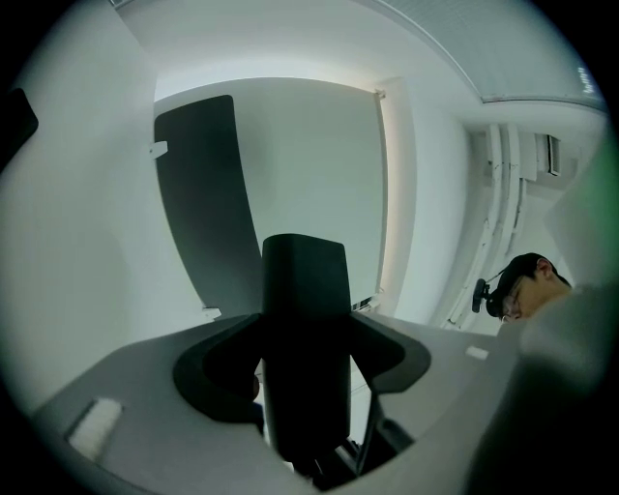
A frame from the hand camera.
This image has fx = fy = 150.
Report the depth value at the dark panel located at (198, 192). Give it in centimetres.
32.5 centimetres.

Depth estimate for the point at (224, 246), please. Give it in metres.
0.391 metres.

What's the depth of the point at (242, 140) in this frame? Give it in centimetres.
45.5 centimetres.

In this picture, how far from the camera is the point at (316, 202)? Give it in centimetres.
62.6 centimetres.

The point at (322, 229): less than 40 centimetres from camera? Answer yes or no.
No.

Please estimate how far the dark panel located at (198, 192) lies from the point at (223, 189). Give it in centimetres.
7.3 centimetres.

